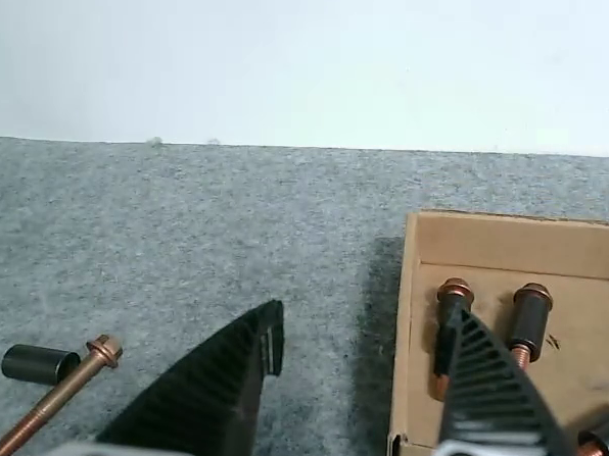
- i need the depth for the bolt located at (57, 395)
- I'd estimate 23.1 cm.
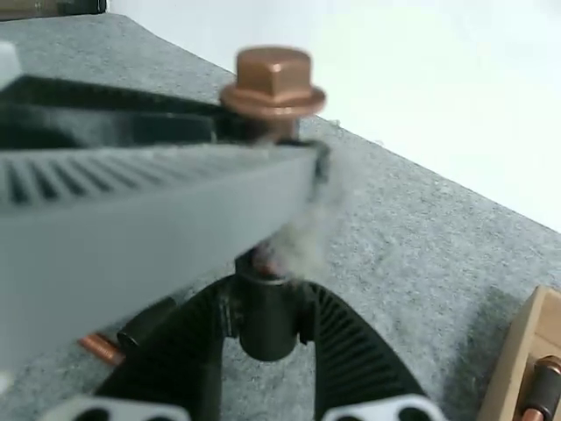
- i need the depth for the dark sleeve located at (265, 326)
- I'd estimate 11.7 cm.
